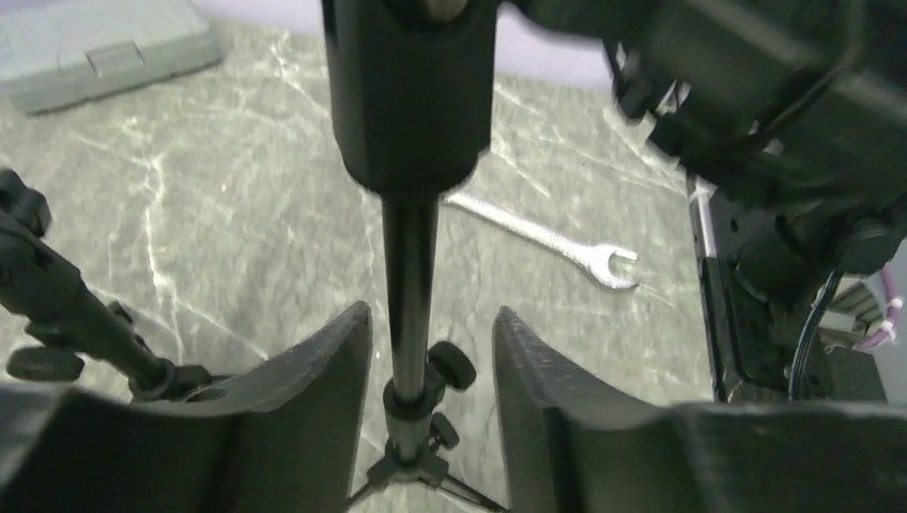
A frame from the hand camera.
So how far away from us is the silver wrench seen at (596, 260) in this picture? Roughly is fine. Roughly 399 millimetres from the viewpoint.
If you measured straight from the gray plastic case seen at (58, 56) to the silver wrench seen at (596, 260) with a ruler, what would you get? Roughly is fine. 539 millimetres
